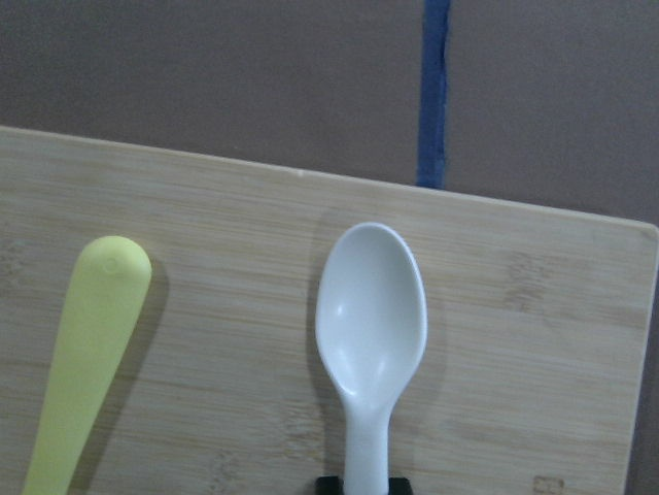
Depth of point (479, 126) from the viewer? 19.0 centimetres
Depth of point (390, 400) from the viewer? 15.8 centimetres
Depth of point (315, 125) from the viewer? 18.8 centimetres
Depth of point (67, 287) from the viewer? 17.9 centimetres
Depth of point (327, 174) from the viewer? 18.3 centimetres
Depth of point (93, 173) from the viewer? 17.9 centimetres
